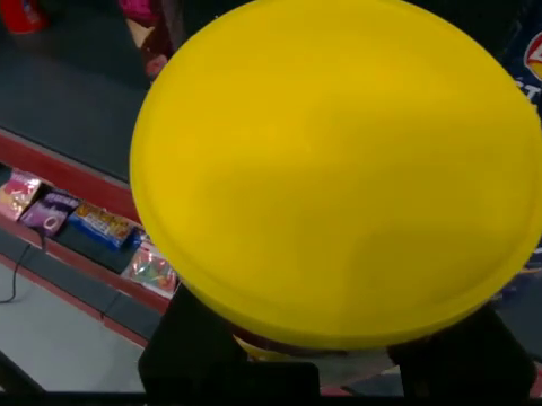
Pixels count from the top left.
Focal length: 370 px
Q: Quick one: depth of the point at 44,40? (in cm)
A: 61.9cm
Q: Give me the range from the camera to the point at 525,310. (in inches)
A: 12.1in
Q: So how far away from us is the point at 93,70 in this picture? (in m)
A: 0.567m
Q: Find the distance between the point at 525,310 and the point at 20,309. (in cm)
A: 150.4cm
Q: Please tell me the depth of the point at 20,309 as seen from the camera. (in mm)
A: 1322mm
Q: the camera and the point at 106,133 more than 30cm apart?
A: yep
